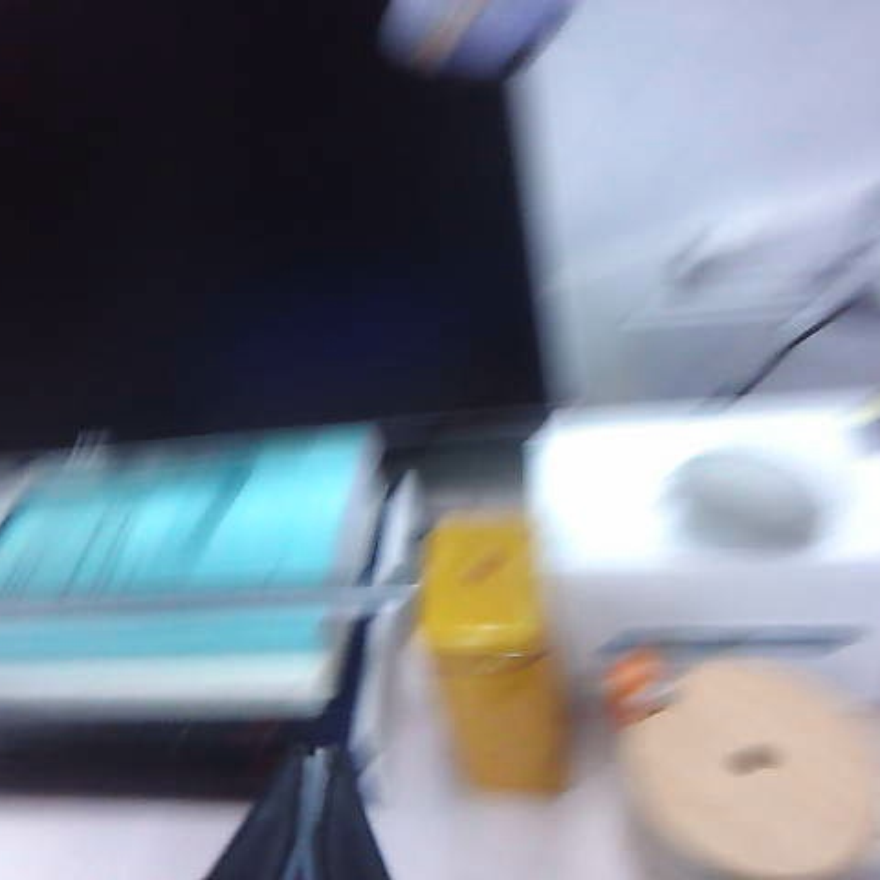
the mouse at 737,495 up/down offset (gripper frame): 15.8 centimetres down
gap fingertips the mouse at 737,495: 36.3 centimetres
